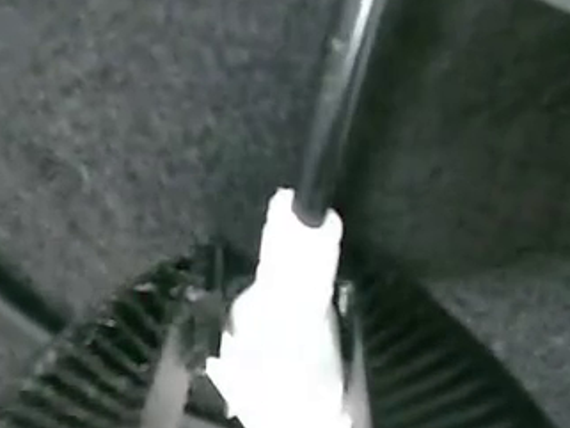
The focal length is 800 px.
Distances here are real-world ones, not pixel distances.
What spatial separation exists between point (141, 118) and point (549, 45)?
5.4 cm

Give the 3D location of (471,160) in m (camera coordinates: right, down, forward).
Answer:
(0.026, -0.007, 0.111)

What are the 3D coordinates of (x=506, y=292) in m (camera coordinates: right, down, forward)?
(0.035, 0.012, 0.127)

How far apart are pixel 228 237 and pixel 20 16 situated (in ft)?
0.142

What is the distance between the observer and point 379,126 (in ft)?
0.354

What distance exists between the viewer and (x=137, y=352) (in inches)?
4.10

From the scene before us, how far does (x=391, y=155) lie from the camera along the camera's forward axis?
0.111 m

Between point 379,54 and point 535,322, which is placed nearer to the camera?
point 379,54

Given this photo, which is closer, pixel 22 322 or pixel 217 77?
pixel 217 77

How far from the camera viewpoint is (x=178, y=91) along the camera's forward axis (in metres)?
0.105

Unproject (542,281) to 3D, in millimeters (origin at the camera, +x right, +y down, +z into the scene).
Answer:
(39, 10, 125)

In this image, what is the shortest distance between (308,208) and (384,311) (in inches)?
0.73

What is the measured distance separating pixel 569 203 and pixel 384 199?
0.086 ft

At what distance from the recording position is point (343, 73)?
0.095m

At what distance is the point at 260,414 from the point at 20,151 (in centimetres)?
5.3

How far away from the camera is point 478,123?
10.7 centimetres

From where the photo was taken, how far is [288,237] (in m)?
0.110

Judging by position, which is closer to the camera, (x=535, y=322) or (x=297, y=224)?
(x=297, y=224)

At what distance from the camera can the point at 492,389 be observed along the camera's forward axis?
0.098 metres

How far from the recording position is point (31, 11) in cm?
9.9
